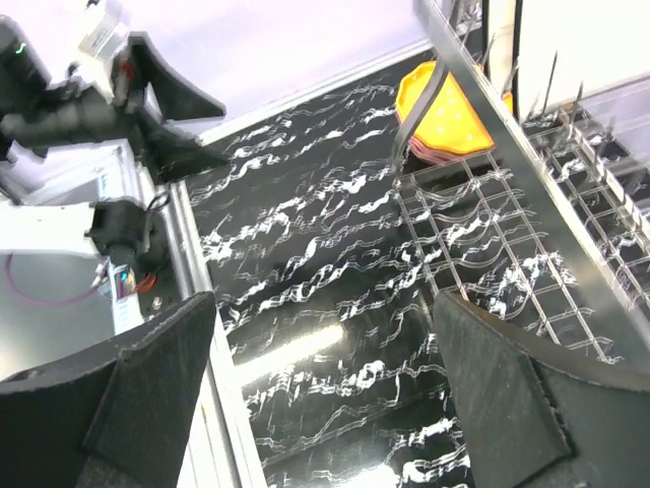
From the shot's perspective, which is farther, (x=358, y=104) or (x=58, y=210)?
(x=358, y=104)

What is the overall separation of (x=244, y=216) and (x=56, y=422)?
2.164ft

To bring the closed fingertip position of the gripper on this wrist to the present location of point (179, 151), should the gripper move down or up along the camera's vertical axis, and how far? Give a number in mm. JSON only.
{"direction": "up", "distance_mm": 120}

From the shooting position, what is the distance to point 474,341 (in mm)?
105

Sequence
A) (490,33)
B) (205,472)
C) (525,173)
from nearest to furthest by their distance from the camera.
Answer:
(525,173) < (490,33) < (205,472)

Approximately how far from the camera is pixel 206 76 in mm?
783

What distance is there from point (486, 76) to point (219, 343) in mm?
507

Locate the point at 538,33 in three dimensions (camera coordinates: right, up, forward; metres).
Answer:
(0.124, 0.127, 0.233)

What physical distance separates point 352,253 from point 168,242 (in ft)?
1.086

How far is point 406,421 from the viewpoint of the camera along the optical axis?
0.514 m

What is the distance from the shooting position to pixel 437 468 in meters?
0.485

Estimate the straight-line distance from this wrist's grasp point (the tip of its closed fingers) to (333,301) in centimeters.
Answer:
46.1

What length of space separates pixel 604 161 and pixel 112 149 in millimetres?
923

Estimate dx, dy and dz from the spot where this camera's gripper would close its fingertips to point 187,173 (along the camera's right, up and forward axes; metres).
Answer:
(-0.155, 0.102, 0.288)

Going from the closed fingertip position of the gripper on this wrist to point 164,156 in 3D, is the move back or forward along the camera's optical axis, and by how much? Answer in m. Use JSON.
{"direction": "forward", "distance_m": 0.261}

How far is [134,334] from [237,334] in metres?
0.531

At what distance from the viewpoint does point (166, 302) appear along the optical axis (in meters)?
0.647

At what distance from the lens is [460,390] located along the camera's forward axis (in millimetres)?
117

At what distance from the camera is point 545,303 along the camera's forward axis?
1.804ft

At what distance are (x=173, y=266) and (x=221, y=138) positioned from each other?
28.6 cm

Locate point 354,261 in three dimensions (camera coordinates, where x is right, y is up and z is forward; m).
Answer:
(0.041, -0.021, 0.628)

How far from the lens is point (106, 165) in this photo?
0.822 m

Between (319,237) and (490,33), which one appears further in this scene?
(319,237)

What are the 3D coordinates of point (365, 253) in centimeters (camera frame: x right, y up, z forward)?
(5.7, -0.8, 63.2)

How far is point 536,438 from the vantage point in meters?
0.075

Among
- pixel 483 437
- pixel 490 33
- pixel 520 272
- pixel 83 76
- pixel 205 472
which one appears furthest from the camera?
pixel 520 272
